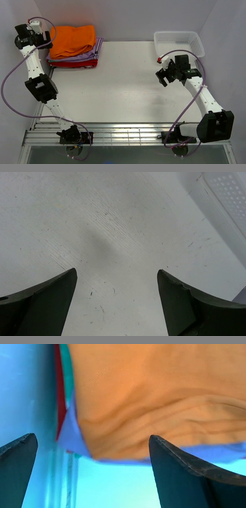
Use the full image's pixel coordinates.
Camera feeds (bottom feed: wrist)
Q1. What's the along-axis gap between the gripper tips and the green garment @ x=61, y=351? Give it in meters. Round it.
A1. 0.16 m

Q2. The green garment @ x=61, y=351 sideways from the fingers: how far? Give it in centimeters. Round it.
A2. left 5 cm

